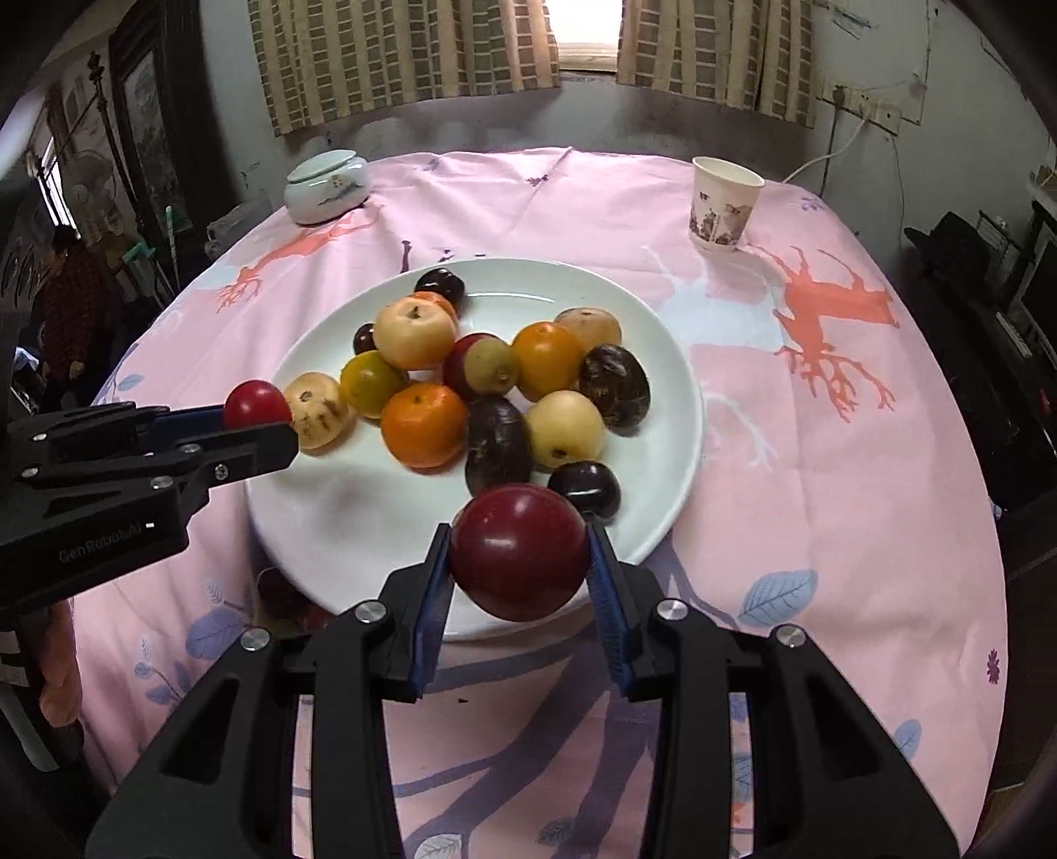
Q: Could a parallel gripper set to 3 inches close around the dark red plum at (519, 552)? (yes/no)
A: Yes
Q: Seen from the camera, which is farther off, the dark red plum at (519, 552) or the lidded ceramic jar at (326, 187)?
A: The lidded ceramic jar, I'd say.
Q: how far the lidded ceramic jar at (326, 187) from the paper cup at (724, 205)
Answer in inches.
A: My estimate is 19.1 inches.
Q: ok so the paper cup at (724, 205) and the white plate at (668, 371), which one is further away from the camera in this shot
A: Farther: the paper cup
